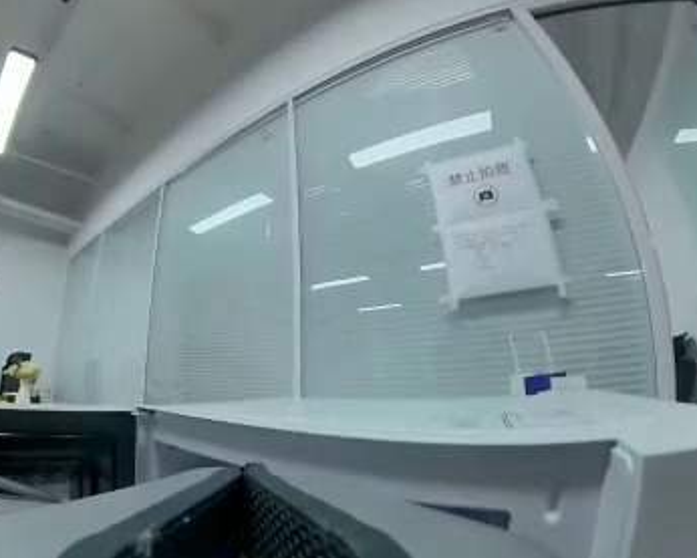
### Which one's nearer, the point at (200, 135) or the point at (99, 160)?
the point at (200, 135)

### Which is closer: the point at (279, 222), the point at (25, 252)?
the point at (279, 222)

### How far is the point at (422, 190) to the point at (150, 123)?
8.1 feet

